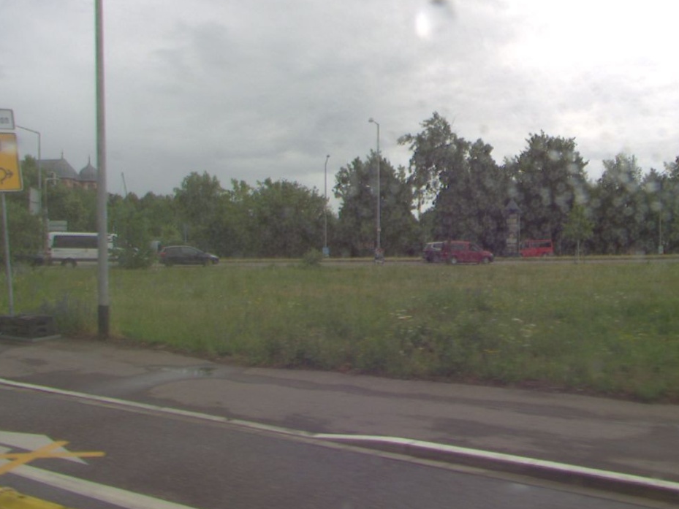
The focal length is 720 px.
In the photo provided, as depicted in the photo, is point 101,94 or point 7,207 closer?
point 101,94

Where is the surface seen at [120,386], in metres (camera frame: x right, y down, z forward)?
(-2.36, 1.40, 8.39)

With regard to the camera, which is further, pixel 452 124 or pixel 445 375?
pixel 452 124

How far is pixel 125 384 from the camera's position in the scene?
859cm

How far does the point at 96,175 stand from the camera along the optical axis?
1153 cm

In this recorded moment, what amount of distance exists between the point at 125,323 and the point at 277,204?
2420 inches

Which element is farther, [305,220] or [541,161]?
[305,220]

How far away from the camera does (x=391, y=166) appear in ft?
248

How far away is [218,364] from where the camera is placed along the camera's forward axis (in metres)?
9.72

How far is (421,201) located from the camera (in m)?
48.6

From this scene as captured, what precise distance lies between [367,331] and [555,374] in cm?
278

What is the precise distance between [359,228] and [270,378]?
2697 inches

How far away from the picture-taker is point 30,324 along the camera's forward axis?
11.9 metres

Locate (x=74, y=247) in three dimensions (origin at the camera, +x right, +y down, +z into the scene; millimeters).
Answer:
(-16010, -457, 47365)

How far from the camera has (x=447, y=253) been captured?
2183 inches

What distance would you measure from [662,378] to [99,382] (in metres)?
6.25

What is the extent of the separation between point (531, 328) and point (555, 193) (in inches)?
2753

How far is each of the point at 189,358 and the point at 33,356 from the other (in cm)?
206

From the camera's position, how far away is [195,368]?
1025cm

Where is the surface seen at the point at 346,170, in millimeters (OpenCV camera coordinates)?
(959, -8538, 76468)

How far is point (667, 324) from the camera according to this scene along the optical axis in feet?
35.2

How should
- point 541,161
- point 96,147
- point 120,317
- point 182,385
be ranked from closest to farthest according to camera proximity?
point 182,385, point 96,147, point 120,317, point 541,161

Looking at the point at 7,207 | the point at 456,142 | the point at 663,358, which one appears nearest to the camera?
the point at 663,358
